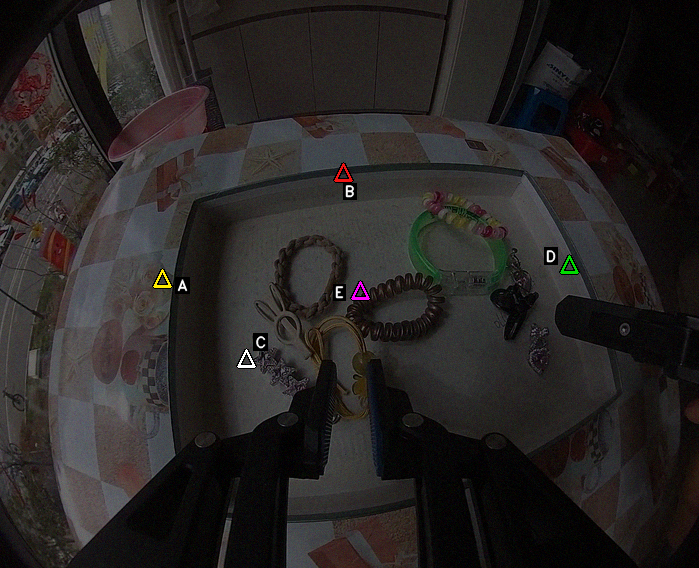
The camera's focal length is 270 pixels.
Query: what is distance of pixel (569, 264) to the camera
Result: 16.8 centimeters.
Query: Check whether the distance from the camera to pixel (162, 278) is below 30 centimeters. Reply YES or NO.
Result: YES.
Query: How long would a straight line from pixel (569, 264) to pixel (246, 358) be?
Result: 25.4 centimeters.
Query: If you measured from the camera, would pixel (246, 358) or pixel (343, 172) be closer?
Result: Pixel (246, 358).
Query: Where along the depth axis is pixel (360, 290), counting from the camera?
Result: 17.6 centimeters.
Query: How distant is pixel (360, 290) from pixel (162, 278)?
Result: 15.9 centimeters.
